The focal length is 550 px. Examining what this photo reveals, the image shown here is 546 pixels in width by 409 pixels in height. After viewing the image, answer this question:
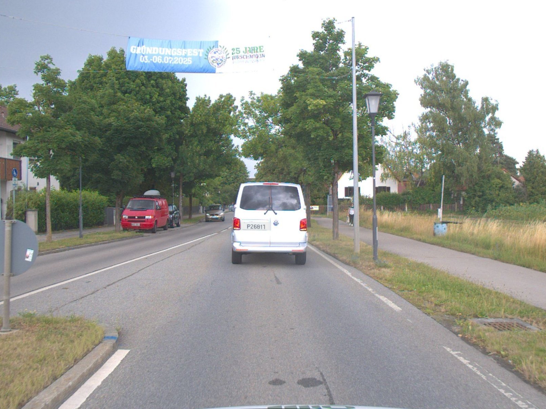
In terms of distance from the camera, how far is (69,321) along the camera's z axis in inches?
253

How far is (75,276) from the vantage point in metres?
11.7

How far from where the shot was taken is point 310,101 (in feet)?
63.8

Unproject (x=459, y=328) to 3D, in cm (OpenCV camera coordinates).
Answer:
(231, 147, 681)

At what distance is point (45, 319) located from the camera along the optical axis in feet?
20.7

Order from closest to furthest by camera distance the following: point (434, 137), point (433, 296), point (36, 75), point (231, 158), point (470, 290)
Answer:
point (433, 296)
point (470, 290)
point (36, 75)
point (231, 158)
point (434, 137)

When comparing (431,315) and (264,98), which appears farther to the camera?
(264,98)

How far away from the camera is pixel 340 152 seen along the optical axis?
20795 millimetres

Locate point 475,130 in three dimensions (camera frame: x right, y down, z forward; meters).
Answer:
(23.09, -8.01, 62.25)

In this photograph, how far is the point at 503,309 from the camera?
780cm

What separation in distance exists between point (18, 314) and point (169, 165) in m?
37.7

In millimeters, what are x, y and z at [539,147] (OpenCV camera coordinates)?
(31528, -6410, 64737)

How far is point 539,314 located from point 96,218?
32.4 m

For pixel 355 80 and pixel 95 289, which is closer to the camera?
pixel 95 289

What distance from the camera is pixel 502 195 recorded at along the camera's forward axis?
61.8 m

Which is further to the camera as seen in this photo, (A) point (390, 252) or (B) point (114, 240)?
(B) point (114, 240)

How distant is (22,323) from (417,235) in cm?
2124

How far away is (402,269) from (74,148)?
13120 millimetres

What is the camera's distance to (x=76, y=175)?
80.9 ft

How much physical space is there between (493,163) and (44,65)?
2633 inches

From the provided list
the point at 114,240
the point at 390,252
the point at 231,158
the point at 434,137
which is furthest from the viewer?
the point at 434,137

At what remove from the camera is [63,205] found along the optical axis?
30.0 m

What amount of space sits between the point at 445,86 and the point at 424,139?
6522 millimetres
